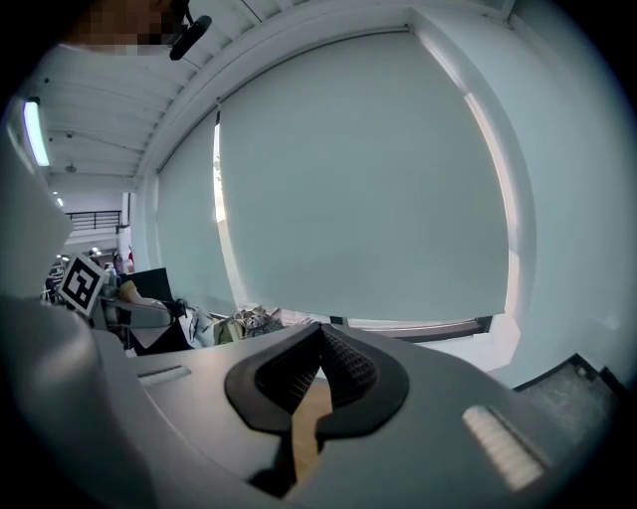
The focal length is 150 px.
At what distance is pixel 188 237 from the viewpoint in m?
1.20

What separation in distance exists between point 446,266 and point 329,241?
21.99 inches

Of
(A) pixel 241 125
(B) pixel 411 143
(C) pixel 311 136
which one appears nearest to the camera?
(B) pixel 411 143

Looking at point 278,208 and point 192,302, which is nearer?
point 278,208

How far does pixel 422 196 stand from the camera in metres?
0.56

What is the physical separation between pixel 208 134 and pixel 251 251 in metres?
1.20

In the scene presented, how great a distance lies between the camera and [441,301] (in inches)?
22.35

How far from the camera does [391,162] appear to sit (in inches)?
22.87

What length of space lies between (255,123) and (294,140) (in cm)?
41.0

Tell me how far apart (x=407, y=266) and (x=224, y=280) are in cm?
124.4

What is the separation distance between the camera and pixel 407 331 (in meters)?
0.79

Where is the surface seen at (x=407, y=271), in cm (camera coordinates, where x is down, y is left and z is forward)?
(9.6, -39.2, 62.0)

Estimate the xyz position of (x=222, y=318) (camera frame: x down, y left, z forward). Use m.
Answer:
(0.636, 0.919, 1.186)

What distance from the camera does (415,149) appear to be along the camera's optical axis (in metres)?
0.53

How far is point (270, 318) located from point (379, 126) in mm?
1173

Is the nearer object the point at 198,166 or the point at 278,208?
the point at 278,208

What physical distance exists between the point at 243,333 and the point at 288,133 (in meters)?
1.23

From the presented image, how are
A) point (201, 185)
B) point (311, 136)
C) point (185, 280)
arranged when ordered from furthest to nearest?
point (185, 280), point (201, 185), point (311, 136)

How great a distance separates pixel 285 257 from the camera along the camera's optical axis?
86.0cm

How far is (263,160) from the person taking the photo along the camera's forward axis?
823 millimetres

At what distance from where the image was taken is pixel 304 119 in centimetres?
69.2

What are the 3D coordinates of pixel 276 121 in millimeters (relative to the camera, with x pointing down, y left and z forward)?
(-816, 281, 753)
